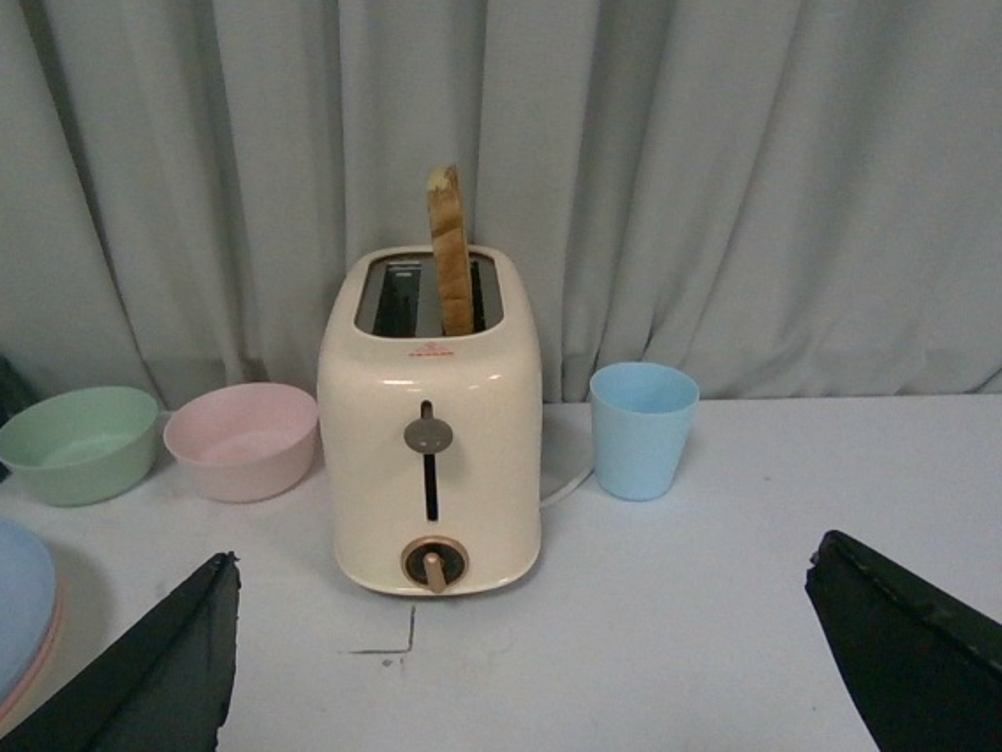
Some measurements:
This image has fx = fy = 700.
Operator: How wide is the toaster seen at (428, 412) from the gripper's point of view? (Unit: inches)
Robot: 4.8 inches
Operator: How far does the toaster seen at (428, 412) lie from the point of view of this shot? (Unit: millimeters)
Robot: 362 millimeters
